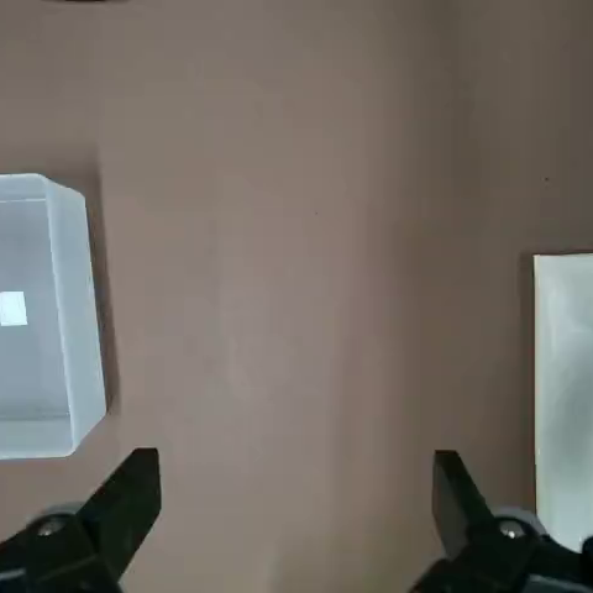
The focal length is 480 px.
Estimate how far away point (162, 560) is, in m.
0.68
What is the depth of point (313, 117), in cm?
60.3
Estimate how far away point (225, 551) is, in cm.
67.6
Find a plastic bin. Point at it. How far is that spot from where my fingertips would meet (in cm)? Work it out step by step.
Where the fingertips would meet: at (299, 458), depth ~ 15.6 cm
Plastic bin: at (16, 392), depth ~ 64.6 cm
Ahead = object depth - fingertip depth = 64.6 - 15.6 = 49.0 cm
Right of the fingertips ~ -41.0 cm
Down from the fingertips ~ 7.0 cm
Distance = sqrt(ahead**2 + right**2 + down**2) = sqrt(49.0**2 + (-41.0)**2 + 7.0**2) = 64.3 cm
